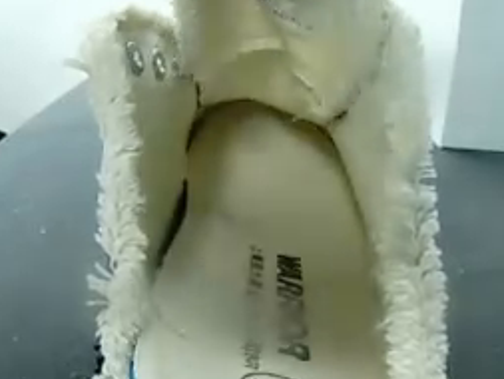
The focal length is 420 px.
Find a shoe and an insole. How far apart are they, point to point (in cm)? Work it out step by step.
Shoe: pixel (271, 284), depth: about 12.2 cm
Insole: pixel (257, 374), depth: about 8.9 cm
Gap across the image: about 1.7 cm
Depth gap = 12.2 - 8.9 = 3.3 cm
Total distance = sqrt(gap across the image^2 + depth gap^2) = sqrt(1.7^2 + 3.3^2) = 3.7 cm
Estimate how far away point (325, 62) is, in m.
0.123
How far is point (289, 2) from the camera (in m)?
0.118
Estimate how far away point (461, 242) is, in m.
0.197
